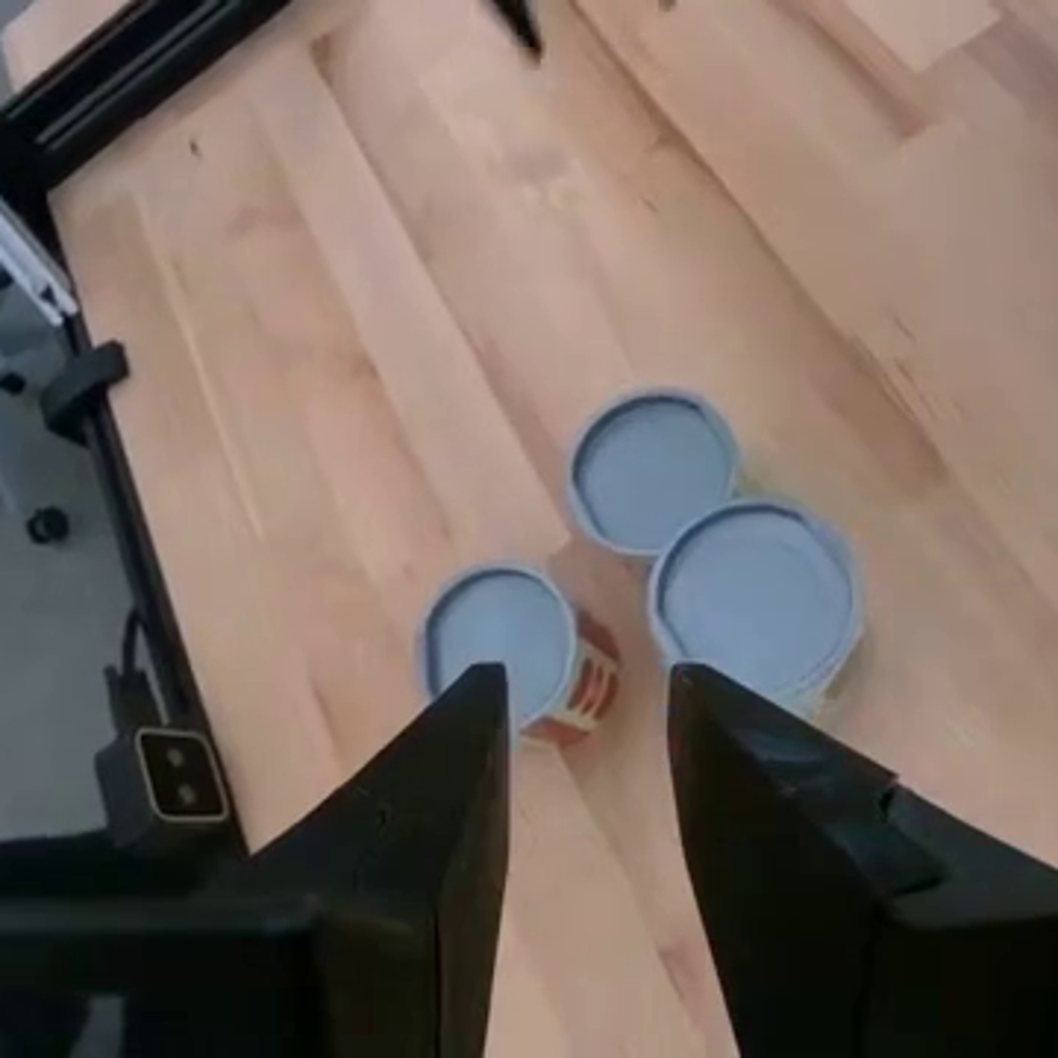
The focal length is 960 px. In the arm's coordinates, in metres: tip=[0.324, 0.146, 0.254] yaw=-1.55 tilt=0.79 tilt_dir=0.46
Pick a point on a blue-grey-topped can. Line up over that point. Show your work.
Blue-grey-topped can: pixel (656, 451)
Going straight down, the gripper lands at: (841, 815)
Error right in the image ≈ -0.045 m
Error up in the image ≈ 0.127 m
Image right, in the arm's axes = (cos(yaw), sin(yaw)) = (cos(-1.55), sin(-1.55)) = (0.021, -1.000)
Image up, in the arm's axes = (-sin(yaw), cos(yaw)) = (1.000, 0.021)
Move = error right × image right + error up × image up = -0.045 × (0.021, -1.000) + 0.127 × (1.000, 0.021) = (0.126, 0.048) m
Target = tip + move = (0.324, 0.146) + (0.126, 0.048) = (0.450, 0.194) m
Distance to move = √(0.126² + 0.048²) = 0.135 m
Lined up before moving (within 0.02 m)? 0.135 ≥ 0.02, so no
